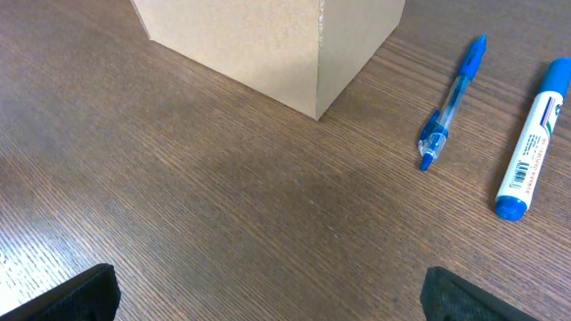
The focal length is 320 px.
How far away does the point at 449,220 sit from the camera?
194mm

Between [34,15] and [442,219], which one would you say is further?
[34,15]

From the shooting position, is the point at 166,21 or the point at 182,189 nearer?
the point at 182,189

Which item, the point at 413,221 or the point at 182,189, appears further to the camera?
the point at 182,189

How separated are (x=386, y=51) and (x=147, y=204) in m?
0.227

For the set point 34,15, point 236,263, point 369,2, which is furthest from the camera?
point 34,15

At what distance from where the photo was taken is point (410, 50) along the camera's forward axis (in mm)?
275

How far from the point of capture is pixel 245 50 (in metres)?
0.229

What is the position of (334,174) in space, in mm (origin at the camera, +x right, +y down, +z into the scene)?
(33, 9, 216)

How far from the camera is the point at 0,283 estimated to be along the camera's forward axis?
189 mm

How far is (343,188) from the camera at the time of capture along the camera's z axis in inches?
8.26

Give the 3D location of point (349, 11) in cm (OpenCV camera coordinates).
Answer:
(3.9, -9.1, 19.5)

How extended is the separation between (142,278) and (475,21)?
0.336m

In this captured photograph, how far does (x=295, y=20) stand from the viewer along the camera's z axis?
0.591 feet

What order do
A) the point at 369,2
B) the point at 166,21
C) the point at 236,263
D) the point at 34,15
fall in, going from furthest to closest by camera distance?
the point at 34,15
the point at 166,21
the point at 369,2
the point at 236,263

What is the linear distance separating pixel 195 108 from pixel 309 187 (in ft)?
0.381

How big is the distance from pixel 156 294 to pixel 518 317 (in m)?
0.174

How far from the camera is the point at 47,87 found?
0.282 metres

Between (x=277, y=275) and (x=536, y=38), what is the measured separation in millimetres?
283

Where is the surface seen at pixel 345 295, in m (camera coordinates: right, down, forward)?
(0.033, 0.074, 0.175)

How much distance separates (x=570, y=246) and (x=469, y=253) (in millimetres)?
54

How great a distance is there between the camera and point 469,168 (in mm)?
212

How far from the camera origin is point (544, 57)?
26.0cm
